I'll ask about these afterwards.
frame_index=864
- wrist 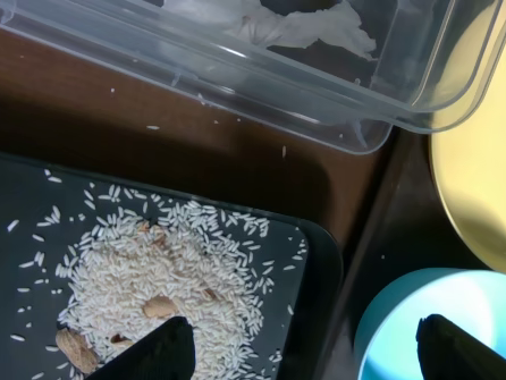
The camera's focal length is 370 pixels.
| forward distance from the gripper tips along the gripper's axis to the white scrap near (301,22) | 0.132 m |
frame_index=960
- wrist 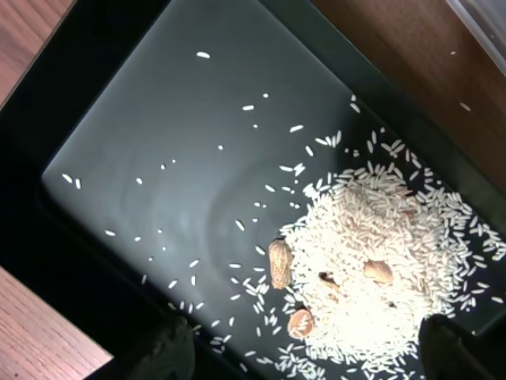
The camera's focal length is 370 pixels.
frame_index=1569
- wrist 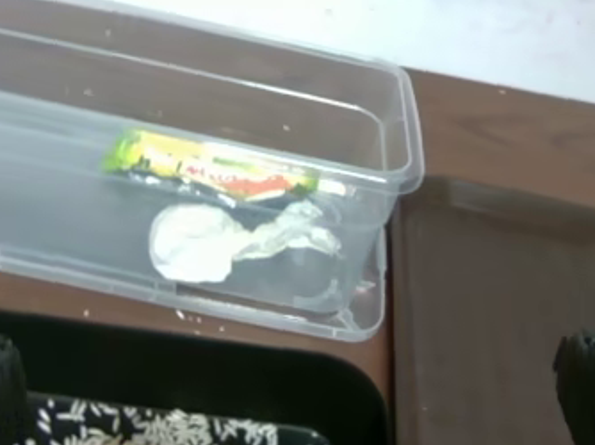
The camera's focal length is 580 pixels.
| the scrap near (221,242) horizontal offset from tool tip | 0.034 m left |
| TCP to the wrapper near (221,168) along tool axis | 0.161 m |
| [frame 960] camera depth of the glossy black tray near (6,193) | 0.190 m |
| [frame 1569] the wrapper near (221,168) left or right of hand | left |
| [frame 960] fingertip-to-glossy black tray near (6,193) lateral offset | 0.155 m left |
